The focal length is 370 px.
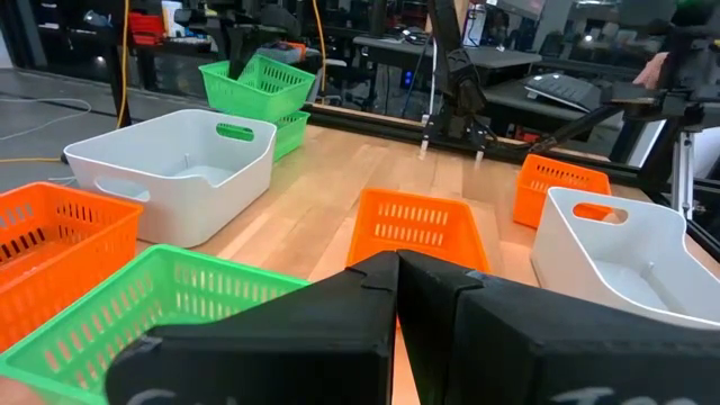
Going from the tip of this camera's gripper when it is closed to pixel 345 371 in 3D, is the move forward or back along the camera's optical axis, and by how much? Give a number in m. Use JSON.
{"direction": "back", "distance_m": 0.074}

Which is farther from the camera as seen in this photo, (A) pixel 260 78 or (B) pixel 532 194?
(A) pixel 260 78

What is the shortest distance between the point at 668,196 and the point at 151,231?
2.575 ft

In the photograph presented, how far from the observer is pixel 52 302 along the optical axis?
0.810ft

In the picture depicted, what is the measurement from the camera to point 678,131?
59.7cm

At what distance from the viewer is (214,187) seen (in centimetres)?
35.2

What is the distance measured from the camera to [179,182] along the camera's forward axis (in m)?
0.325

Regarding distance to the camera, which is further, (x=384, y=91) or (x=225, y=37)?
(x=384, y=91)

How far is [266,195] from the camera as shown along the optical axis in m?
0.475

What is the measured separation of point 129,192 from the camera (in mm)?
345

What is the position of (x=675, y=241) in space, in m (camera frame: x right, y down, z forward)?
(0.317, 0.037, 0.366)

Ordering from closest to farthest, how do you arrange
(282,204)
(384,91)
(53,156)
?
(282,204)
(53,156)
(384,91)

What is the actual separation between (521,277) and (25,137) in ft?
9.174

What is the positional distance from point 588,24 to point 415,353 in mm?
3536

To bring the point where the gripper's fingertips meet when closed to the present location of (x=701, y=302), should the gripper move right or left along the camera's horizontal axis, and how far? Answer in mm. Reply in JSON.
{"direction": "right", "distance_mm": 291}

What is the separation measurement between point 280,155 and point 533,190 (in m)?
0.371

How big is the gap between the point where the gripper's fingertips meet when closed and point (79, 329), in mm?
204

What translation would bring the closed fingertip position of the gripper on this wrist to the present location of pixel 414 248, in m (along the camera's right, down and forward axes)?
(0.045, 0.027, 0.286)

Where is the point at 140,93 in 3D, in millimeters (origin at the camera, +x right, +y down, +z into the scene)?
(-1811, -902, 2927)

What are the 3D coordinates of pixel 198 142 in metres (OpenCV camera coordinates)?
(-0.231, -0.088, 0.509)

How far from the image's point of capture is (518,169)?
2.219 ft

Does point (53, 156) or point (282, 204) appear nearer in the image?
point (282, 204)

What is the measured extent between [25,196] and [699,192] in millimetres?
930

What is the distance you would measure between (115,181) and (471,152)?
1.919 feet

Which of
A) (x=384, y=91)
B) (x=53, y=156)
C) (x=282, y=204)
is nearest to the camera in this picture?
(x=282, y=204)

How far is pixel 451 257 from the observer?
380mm

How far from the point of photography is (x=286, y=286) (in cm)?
24.5
